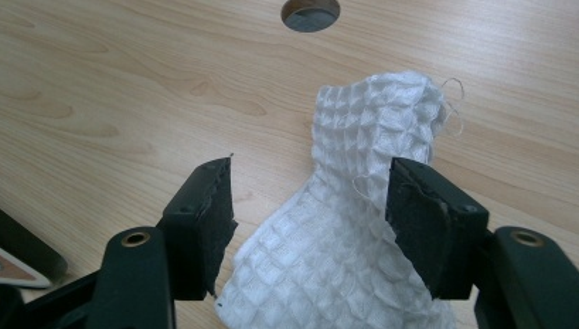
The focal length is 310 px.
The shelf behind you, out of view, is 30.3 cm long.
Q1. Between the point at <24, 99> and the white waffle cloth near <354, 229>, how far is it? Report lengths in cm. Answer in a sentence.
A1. Taking depth into account, the white waffle cloth near <354, 229> and the point at <24, 99> are 28.8 cm apart.

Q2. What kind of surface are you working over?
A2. It is a light wood-grain surface, like a tabletop, with a round hole in it.

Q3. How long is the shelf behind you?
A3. The shelf behind me is 30.3 cm long.

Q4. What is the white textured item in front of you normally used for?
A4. Wiping or drying things

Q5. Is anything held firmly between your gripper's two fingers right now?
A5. No, the fingers are open and nothing is clamped between them, though one may be brushing the fabric.

